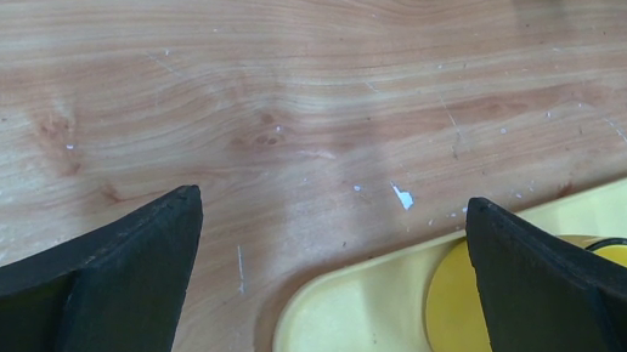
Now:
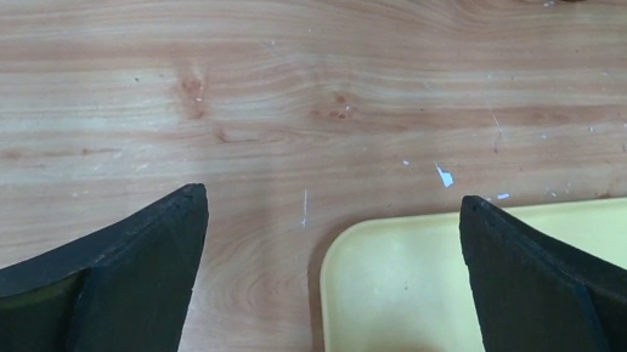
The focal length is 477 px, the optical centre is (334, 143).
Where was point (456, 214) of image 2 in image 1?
[424, 243]
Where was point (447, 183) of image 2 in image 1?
[407, 205]
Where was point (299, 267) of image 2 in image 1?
[243, 347]
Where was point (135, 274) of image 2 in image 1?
on the gripper
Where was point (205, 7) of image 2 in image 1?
[59, 10]
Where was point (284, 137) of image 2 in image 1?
[201, 181]
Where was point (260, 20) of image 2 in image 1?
[144, 21]
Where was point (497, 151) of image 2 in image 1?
[457, 156]
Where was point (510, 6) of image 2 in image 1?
out of view
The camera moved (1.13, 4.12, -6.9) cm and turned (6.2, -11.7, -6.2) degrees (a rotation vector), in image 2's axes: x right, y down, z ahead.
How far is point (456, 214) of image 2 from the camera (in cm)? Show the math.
Same point in image 1: (424, 243)
Lens distortion: small
With the camera's turn undone = (424, 243) rotated by (-6.2, 11.7, 6.2) degrees = (519, 322)
Shift in y = 322 - 214 = 108 px
Pixels from centre = 322 - 143 = 179 px
Depth = (focal length * move down - pixels from centre * move ahead) / shift = (477 * 4.12 - 179 * (-6.9)) / 108 = (1965.24 - (-1235.1)) / 108 = 3200.34 / 108 = 29.6 cm
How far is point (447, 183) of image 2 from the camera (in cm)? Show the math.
Same point in image 1: (407, 205)
Lens distortion: small
With the camera's turn undone = (407, 205) rotated by (-6.2, 11.7, 6.2) degrees = (503, 277)
Shift in y = 277 - 183 = 94 px
Pixels from centre = 277 - 143 = 134 px
Depth = (focal length * move down - pixels from centre * move ahead) / shift = (477 * 4.12 - 134 * (-6.9)) / 94 = (1965.24 - (-924.6)) / 94 = 2889.84 / 94 = 30.7 cm
